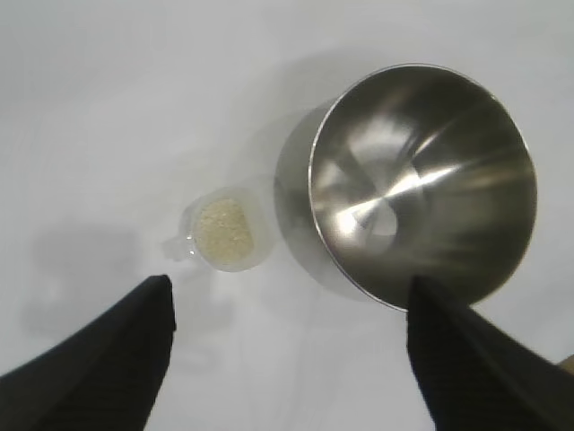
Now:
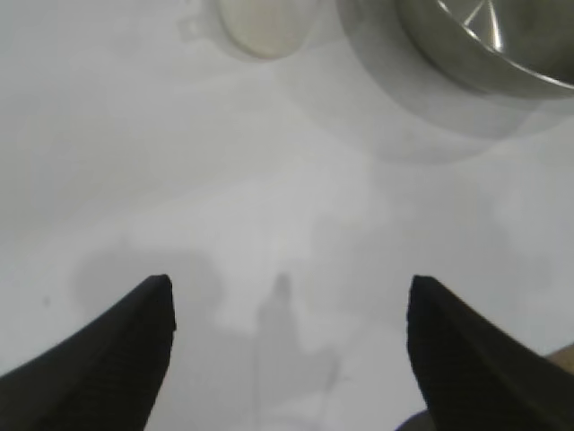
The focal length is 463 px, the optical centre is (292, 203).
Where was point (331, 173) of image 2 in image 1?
[276, 347]
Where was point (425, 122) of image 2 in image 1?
[341, 298]
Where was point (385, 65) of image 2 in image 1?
[311, 258]
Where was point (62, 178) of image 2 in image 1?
hidden
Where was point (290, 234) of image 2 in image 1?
[248, 398]
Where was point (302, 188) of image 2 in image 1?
[255, 361]
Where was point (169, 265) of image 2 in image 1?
out of view
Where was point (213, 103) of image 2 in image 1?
[187, 305]
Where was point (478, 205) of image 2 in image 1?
[380, 355]
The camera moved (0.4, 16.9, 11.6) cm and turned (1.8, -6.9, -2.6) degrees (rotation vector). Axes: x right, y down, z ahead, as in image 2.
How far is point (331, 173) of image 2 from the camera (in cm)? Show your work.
Same point in image 1: (276, 347)
Lens distortion: small
Corrected for the turn = (276, 347) rotated by (-1.8, 6.9, 2.6) degrees = (325, 364)
Parallax in y = 364 - 173 = 191 px
Pixels from centre = 364 - 203 = 161 px
Depth = (focal length * move down - pixels from centre * move ahead) / parallax = (463 * 16.9 - 161 * 11.6) / 191 = (7824.7 - 1867.6) / 191 = 5957.1 / 191 = 31.2 cm
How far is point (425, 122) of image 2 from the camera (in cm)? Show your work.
Same point in image 1: (341, 298)
Lens distortion: small
Corrected for the turn = (341, 298) rotated by (-1.8, 6.9, 2.6) degrees = (394, 319)
Parallax in y = 319 - 122 = 197 px
Pixels from centre = 319 - 203 = 116 px
Depth = (focal length * move down - pixels from centre * move ahead) / parallax = (463 * 16.9 - 116 * 11.6) / 197 = (7824.7 - 1345.6) / 197 = 6479.1 / 197 = 32.9 cm
